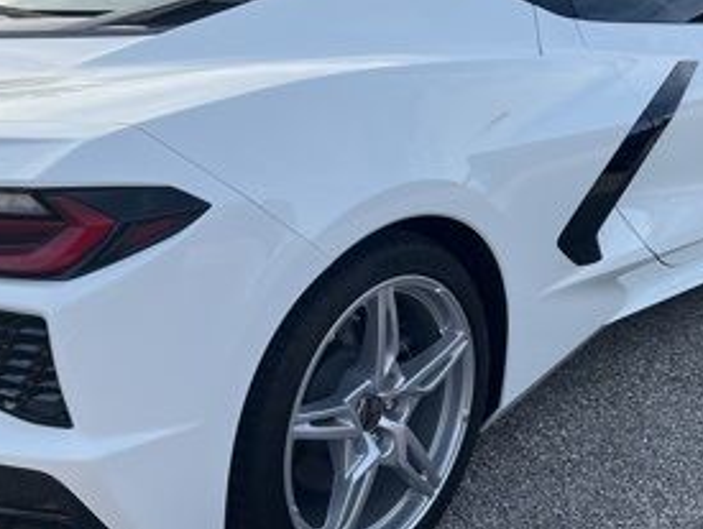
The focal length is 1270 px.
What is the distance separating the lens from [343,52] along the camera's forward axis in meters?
2.77

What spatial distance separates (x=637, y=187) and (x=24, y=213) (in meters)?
1.82

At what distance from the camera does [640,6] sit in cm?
359

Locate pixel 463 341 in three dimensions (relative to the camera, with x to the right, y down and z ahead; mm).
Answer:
(257, 174, 2889)

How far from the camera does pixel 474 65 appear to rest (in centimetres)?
291

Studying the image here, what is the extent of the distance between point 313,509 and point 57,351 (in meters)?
0.82

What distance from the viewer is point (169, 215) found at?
2202 mm

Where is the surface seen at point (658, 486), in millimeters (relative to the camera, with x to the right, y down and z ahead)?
(773, 559, 3198)

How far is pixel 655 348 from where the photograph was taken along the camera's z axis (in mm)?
4014

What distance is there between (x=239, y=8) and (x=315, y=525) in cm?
116

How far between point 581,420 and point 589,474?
0.31m

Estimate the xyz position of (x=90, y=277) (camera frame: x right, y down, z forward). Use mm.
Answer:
(-438, 21, 2139)

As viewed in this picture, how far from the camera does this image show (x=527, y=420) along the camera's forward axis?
356 cm

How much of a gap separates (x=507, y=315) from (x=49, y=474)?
123 cm

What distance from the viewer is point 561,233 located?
311 centimetres

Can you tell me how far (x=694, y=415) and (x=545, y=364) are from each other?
646mm

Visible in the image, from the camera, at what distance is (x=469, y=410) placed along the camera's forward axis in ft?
9.63

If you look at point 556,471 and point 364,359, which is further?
point 556,471

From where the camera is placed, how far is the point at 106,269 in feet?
7.05
